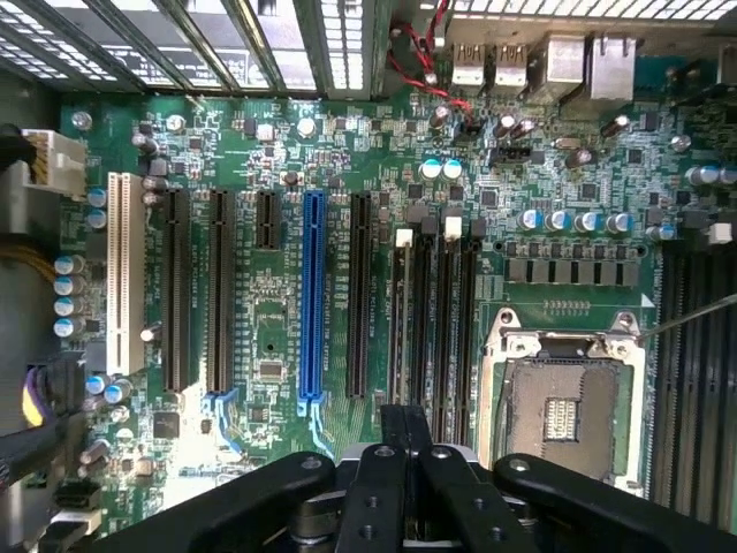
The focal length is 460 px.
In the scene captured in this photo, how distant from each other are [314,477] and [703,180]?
0.691 feet

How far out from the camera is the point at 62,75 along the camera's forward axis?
18.3 centimetres

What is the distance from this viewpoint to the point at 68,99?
0.200 m

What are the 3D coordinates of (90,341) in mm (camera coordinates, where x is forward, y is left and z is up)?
(203, 125, -27)

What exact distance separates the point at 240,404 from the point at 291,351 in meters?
0.035

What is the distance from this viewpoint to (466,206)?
0.205 meters

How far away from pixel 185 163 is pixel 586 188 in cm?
18.2

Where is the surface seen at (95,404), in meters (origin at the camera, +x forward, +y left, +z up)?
(0.197, 0.120, -0.054)

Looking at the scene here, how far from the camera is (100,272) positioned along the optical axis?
0.203 meters

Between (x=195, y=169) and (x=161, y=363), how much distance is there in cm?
8.8

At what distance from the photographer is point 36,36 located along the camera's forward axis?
152 millimetres

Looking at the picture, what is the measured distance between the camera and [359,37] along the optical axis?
146mm

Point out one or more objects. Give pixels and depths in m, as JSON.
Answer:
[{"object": "empty processor socket", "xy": [562, 403], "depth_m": 0.208}]

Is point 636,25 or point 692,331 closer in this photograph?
point 636,25

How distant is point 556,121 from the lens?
20.4 centimetres

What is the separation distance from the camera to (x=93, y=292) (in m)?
0.203

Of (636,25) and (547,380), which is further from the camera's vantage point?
(547,380)
